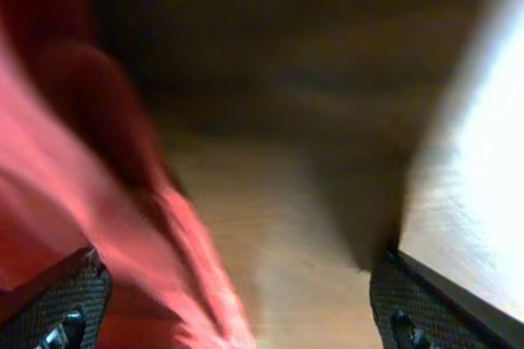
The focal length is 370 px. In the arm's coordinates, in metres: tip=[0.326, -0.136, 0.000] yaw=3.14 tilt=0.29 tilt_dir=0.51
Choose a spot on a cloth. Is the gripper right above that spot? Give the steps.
Cloth: at (21, 169)
Spot straight below the gripper: (253, 263)
Gap right in the image ~ -0.061 m
Gap up in the image ~ 0.030 m
Image right, in the arm's axes = (cos(yaw), sin(yaw)) = (cos(3.14), sin(3.14)) = (-1.000, 0.002)
Image up, in the arm's axes = (-sin(yaw), cos(yaw)) = (-0.002, -1.000)
Move = gap right * image right + gap up * image up = -0.061 * (-1.000, 0.002) + 0.030 * (-0.002, -1.000) = (0.061, -0.030) m
Target = tip + move = (0.326, -0.136) + (0.061, -0.030) = (0.387, -0.166) m
Distance to move = sqrt(0.061**2 + (-0.030)**2) = 0.068 m
Lined up (within 0.02 m)? 0.068 >= 0.02, so no
